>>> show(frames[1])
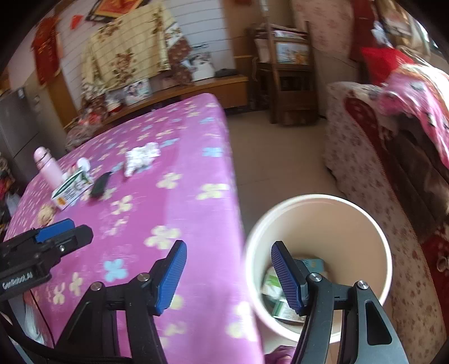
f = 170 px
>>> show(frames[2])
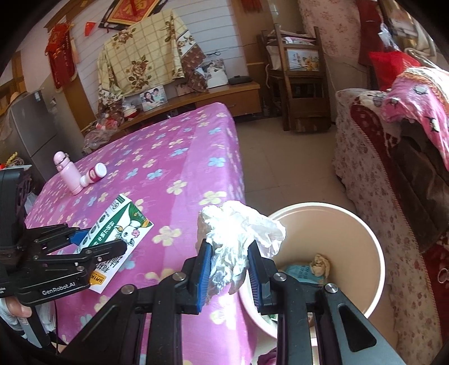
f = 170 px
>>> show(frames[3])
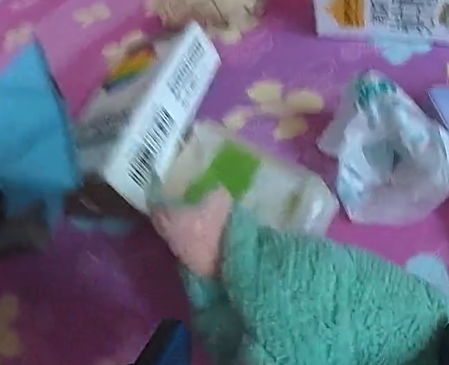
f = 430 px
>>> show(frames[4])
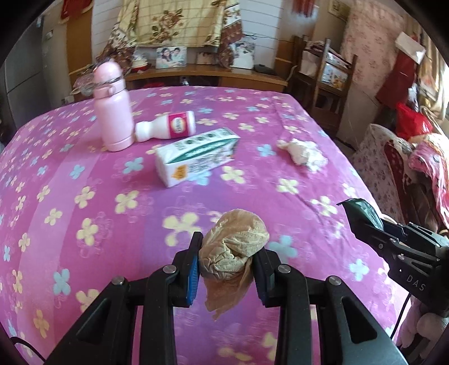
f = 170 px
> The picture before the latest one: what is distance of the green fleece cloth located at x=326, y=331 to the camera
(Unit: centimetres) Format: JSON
{"estimate_cm": 9.6}
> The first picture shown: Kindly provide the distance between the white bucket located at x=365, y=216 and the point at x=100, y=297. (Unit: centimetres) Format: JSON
{"estimate_cm": 36.4}
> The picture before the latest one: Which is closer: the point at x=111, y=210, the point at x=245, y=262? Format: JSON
{"estimate": "point at x=245, y=262"}
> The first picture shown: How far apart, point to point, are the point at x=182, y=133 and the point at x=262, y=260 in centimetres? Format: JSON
{"estimate_cm": 34.5}
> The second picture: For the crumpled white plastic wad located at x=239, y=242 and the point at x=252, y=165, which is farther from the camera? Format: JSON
{"estimate": "point at x=252, y=165"}
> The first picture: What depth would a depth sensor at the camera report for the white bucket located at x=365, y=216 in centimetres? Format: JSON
{"estimate_cm": 24.1}
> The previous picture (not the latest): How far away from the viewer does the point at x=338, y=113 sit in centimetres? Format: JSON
{"estimate_cm": 16.5}
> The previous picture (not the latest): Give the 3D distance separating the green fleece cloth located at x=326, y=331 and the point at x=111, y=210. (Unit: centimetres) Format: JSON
{"estimate_cm": 11.8}
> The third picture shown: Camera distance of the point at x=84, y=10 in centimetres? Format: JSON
{"estimate_cm": 34.9}
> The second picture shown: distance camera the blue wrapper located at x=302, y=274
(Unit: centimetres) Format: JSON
{"estimate_cm": 39.5}
